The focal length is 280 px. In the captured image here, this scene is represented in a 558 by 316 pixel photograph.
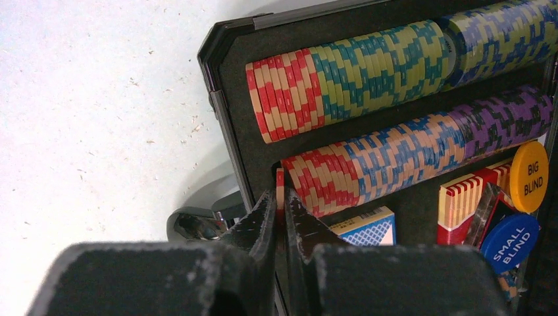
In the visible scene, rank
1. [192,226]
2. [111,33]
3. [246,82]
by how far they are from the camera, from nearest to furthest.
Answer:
[246,82] < [111,33] < [192,226]

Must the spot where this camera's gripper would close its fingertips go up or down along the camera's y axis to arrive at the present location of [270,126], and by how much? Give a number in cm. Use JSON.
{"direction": "up", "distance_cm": 3.1}

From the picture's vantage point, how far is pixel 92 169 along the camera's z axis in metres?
0.17

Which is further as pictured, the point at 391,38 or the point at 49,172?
the point at 49,172

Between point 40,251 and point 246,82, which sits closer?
point 246,82

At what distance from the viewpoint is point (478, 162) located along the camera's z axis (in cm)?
18.9

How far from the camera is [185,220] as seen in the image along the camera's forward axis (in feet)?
0.58

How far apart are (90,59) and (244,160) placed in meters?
0.10

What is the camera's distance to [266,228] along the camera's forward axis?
9.0 centimetres

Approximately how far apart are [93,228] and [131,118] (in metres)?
0.08

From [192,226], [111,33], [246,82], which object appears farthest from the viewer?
[192,226]

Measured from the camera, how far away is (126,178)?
0.594ft

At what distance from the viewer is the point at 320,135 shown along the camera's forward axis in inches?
5.90

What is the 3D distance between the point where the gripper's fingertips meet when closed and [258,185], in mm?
12

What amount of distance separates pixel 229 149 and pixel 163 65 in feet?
0.23

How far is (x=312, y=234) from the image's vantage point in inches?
3.30

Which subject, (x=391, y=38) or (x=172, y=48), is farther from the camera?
(x=172, y=48)

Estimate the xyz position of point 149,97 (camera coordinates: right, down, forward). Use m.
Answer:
(-0.079, -0.037, 0.168)

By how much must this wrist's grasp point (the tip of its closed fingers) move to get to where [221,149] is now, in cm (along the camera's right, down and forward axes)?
(-4.0, -2.4, 4.2)

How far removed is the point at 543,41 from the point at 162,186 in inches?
9.26

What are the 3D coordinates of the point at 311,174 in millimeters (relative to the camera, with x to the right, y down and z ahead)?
(15, 8, 143)

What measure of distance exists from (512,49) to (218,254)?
7.04 inches

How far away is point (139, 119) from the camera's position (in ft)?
0.56

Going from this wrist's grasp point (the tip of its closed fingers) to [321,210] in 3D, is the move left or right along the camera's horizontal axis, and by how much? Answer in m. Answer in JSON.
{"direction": "right", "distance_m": 0.021}

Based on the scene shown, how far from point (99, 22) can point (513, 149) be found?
0.27m

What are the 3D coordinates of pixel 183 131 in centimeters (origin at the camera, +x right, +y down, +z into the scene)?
(-6.2, -1.8, 18.0)

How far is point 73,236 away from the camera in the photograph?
7.30 inches
